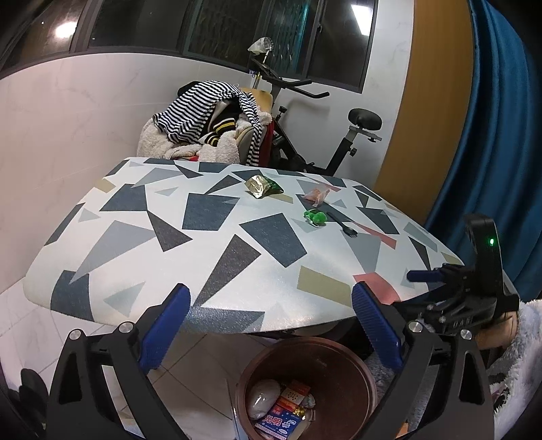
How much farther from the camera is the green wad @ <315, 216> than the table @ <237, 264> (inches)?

around 5.3 in

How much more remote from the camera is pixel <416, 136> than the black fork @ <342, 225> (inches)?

around 7.4 in

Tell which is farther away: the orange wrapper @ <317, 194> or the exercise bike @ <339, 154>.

the exercise bike

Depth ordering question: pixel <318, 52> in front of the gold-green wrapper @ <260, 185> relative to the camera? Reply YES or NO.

NO

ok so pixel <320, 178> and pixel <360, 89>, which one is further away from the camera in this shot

pixel <360, 89>

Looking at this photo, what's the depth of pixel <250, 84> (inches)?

around 57.6 in

